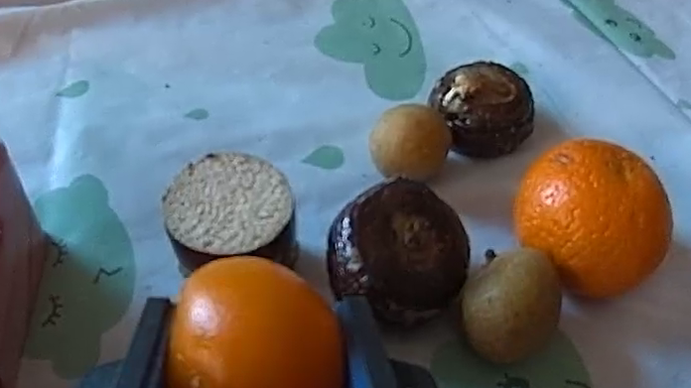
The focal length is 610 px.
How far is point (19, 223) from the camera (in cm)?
15.6
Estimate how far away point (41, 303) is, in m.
0.16
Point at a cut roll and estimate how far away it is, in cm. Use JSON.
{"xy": [231, 202], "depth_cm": 14.9}
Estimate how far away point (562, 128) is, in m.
0.20
